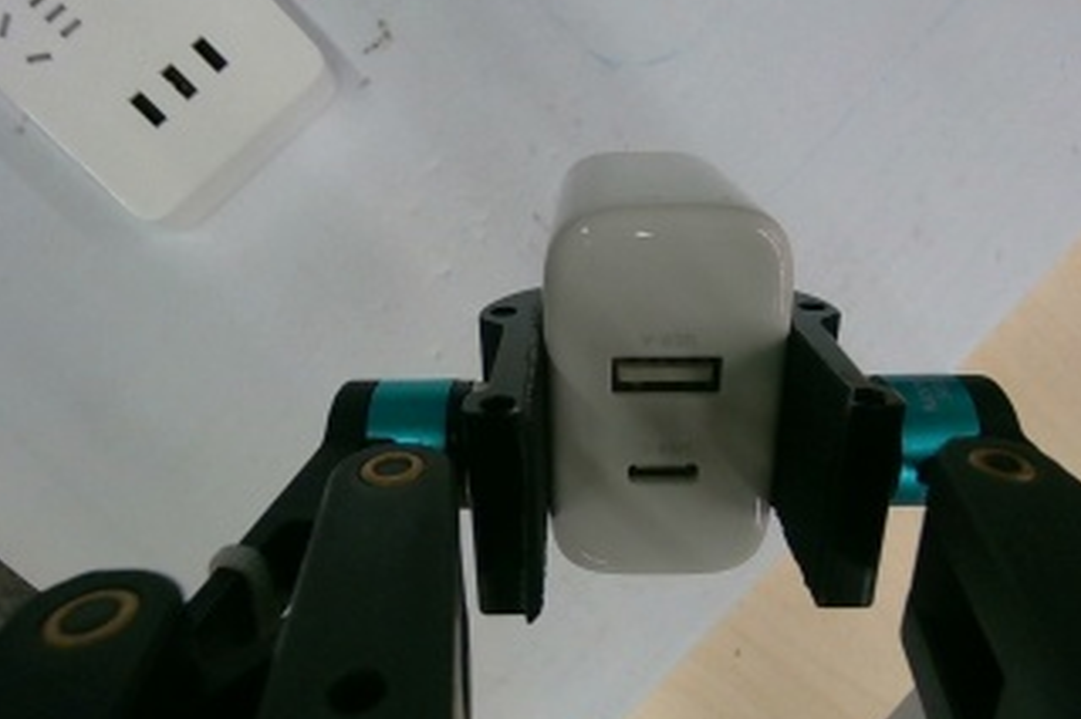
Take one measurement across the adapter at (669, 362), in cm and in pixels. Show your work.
Physical size ≈ 3.1 cm
Opposite edges: (552, 362), (782, 362)
Size in pixels = 782 - 552 = 230 px
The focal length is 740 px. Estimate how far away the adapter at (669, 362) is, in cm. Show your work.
Distance from the camera = focal length · physical size / size in pixels = 740 · 3.1 / 230 = 10.0 cm
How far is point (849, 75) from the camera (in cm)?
32.4
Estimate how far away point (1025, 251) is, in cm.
34.6
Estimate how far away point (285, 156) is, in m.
0.284
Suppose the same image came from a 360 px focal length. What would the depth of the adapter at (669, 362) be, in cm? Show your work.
Distance from the camera = focal length · physical size / size in pixels = 360 · 3.1 / 230 = 4.9 cm
